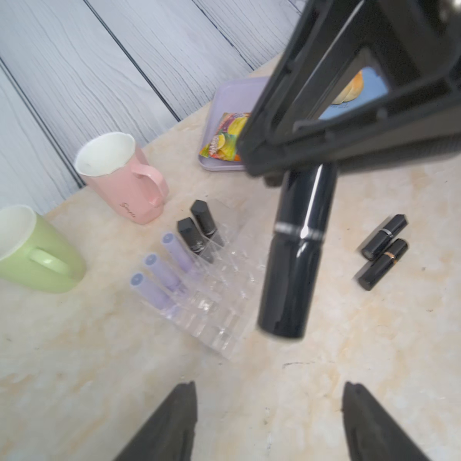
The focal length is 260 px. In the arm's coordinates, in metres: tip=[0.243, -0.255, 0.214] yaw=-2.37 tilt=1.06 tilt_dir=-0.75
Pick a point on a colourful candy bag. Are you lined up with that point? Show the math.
Colourful candy bag: at (220, 149)
Spot straight below the gripper: (281, 415)
Offset right in the image: about -0.081 m
Offset up in the image: about 0.350 m
Image right, in the arm's axes = (cos(yaw), sin(yaw)) = (cos(-2.37), sin(-2.37)) = (-0.717, -0.697)
Image up, in the arm's axes = (-sin(yaw), cos(yaw)) = (0.697, -0.717)
Move = offset right * image right + offset up * image up = -0.081 * (-0.717, -0.697) + 0.350 * (0.697, -0.717) = (0.302, -0.194) m
New position = tip + move = (0.243, -0.255) + (0.302, -0.194) = (0.545, -0.449) m
Length of the move = sqrt(0.302^2 + (-0.194)^2) = 0.359 m
Lined up (within 0.02 m)? 0.359 >= 0.02, so no
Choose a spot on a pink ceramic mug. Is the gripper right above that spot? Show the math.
Pink ceramic mug: at (123, 183)
Spot straight below the gripper: (281, 415)
Offset right in the image: about -0.189 m
Offset up in the image: about 0.237 m
Image right, in the arm's axes = (cos(yaw), sin(yaw)) = (cos(-2.37), sin(-2.37)) = (-0.717, -0.697)
Image up, in the arm's axes = (-sin(yaw), cos(yaw)) = (0.697, -0.717)
Move = offset right * image right + offset up * image up = -0.189 * (-0.717, -0.697) + 0.237 * (0.697, -0.717) = (0.301, -0.038) m
New position = tip + move = (0.243, -0.255) + (0.301, -0.038) = (0.544, -0.293) m
Length of the move = sqrt(0.301^2 + (-0.038)^2) = 0.303 m
Lined up (within 0.02 m)? 0.303 >= 0.02, so no
